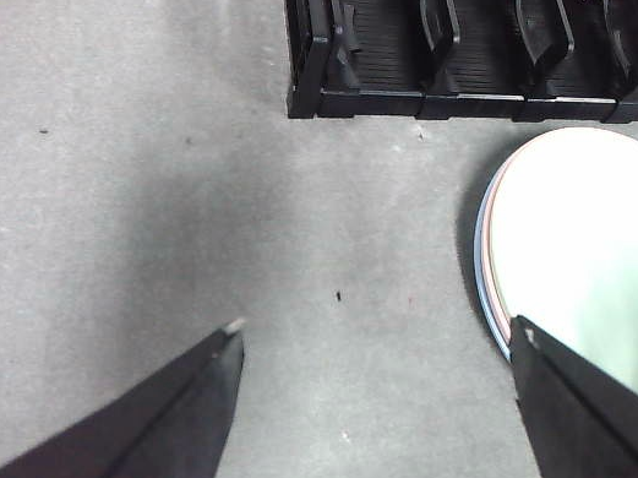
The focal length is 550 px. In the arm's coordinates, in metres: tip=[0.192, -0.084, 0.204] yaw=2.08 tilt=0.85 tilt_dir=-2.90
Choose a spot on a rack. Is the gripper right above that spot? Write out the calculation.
Rack: at (421, 38)
Where the gripper would land: (275, 412)
Offset right in the image ≈ 0.077 m
Offset up in the image ≈ 0.238 m
Image right, in the arm's axes = (cos(yaw), sin(yaw)) = (cos(2.08), sin(2.08)) = (-0.487, 0.873)
Image up, in the arm's axes = (-sin(yaw), cos(yaw)) = (-0.873, -0.487)
Move = offset right × image right + offset up × image up = 0.077 × (-0.487, 0.873) + 0.238 × (-0.873, -0.487) = (-0.245, -0.049) m
Goal = tip + move = (0.192, -0.084) + (-0.245, -0.049) = (-0.053, -0.133) m
Distance to move = √((-0.245)² + (-0.049)²) = 0.250 m
Lined up (within 0.02 m)? 0.250 ≥ 0.02, so no
